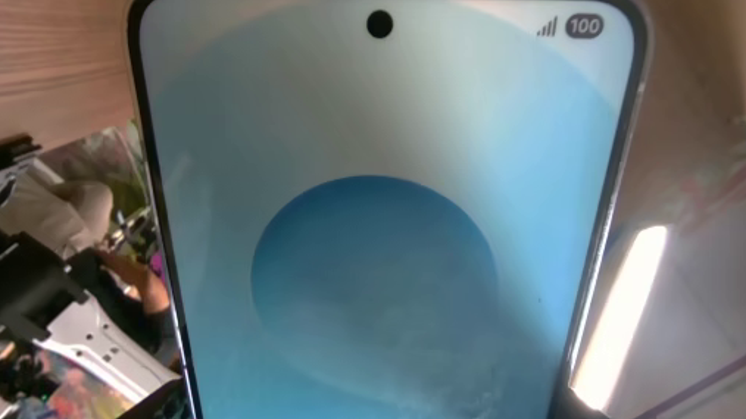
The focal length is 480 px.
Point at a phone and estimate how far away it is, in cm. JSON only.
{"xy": [389, 118], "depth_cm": 7.1}
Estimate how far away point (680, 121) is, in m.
0.847
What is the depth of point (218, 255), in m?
0.081
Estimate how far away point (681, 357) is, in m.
2.257
